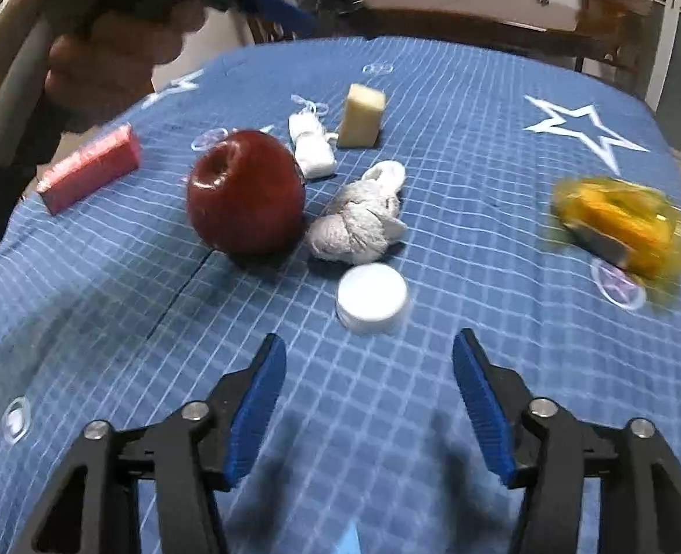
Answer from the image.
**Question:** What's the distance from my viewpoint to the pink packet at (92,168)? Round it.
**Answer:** 0.29 meters.

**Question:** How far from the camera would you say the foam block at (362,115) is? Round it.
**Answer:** 0.26 meters.

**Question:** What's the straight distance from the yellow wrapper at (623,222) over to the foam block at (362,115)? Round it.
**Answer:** 0.21 meters.

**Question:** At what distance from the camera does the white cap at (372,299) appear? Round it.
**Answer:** 0.17 meters.

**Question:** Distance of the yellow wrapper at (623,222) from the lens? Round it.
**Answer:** 0.16 meters.

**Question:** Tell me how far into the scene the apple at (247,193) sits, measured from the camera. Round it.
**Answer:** 0.18 meters.

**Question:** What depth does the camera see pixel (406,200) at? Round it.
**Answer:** 0.23 meters.

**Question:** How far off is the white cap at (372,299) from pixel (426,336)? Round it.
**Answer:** 0.03 meters.

